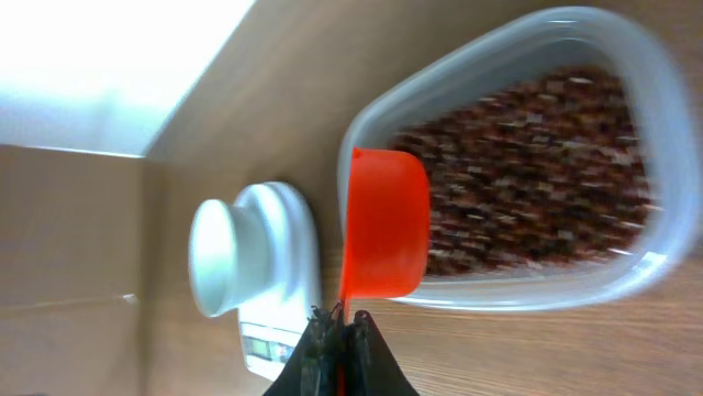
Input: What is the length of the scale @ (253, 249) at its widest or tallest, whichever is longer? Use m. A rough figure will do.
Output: 0.22 metres.
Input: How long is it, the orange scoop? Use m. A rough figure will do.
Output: 0.04 metres.
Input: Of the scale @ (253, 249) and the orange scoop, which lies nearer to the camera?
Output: The orange scoop.
